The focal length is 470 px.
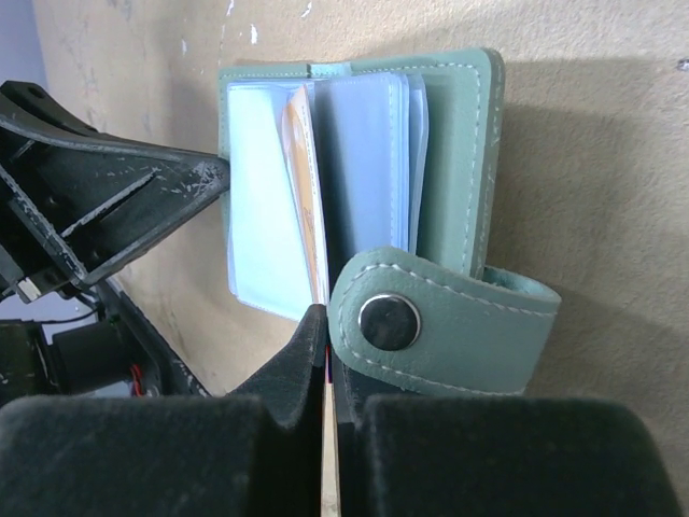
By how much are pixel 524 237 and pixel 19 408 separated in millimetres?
109

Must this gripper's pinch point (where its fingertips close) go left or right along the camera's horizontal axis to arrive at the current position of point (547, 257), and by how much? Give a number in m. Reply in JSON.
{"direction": "right", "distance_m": 0.054}

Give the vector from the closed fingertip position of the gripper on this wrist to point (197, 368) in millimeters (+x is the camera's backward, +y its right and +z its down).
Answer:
(-188, -102, 63)

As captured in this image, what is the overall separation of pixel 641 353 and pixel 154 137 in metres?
0.29

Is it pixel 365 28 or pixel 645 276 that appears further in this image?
pixel 365 28

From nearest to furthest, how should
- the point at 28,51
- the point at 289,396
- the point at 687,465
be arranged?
the point at 289,396, the point at 687,465, the point at 28,51

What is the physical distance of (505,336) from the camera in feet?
0.29

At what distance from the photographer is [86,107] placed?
1.369ft

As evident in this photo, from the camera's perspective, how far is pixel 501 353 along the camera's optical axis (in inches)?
3.47

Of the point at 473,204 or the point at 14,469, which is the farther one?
the point at 473,204

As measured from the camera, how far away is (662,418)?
0.10m

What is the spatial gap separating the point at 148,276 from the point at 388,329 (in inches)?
13.56

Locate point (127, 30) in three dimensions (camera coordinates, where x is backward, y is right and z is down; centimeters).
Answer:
(-29.7, -13.9, -14.6)

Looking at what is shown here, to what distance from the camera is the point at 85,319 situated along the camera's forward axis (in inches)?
19.19

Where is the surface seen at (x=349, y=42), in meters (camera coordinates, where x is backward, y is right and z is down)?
(-0.148, 0.001, -0.068)

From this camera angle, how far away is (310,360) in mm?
97

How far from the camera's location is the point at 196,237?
282 millimetres

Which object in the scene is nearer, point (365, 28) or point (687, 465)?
point (687, 465)

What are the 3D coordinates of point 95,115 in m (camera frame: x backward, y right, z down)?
(-0.401, -0.217, -0.124)

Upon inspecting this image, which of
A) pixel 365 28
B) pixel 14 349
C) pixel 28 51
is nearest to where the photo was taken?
pixel 365 28

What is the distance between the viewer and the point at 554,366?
117mm

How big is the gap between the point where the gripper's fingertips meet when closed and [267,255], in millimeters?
50

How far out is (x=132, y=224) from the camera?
20.8cm

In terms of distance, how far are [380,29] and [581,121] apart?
66mm

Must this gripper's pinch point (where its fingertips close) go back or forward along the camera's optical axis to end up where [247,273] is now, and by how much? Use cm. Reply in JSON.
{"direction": "forward", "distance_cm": 5.0}

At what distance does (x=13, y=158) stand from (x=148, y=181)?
0.06m

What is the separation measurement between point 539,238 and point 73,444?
0.348ft
